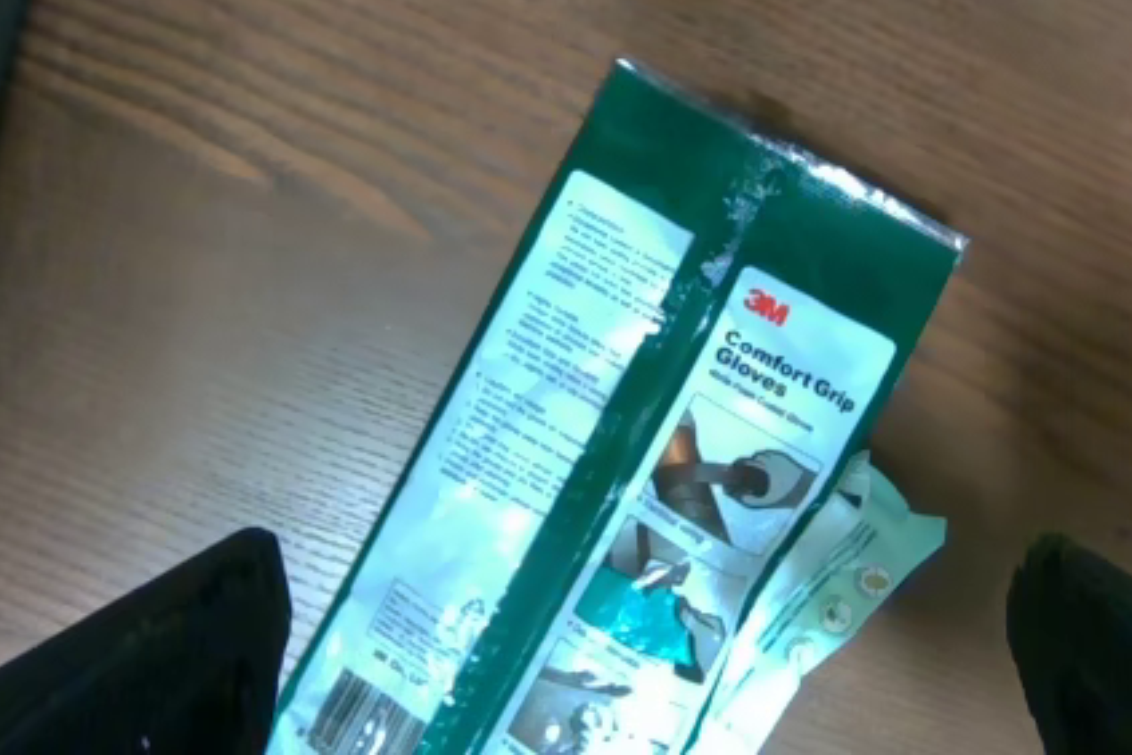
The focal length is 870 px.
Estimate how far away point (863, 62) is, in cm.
32.3
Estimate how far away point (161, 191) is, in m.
0.308
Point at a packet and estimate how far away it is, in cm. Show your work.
Pixel: (718, 295)
Endpoints: (442, 401), (769, 573)
Size in pixels = √((769 - 442)² + (573 - 401)²) = 369 px
True size ≈ 12.9 cm
Distance = focal length · true size / size in pixels = 870 · 12.9 / 369 = 30.4 cm
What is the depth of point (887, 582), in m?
0.307
